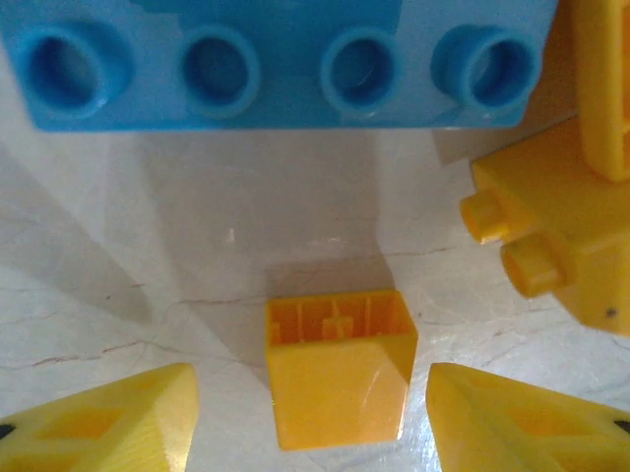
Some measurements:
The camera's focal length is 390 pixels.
the small yellow lego near (338, 369) or point (246, 88) farther away ... small yellow lego near (338, 369)
point (405, 101) or point (456, 259) farther away ... point (456, 259)
point (155, 189) or the long blue lego near (285, 59) farther away ... point (155, 189)
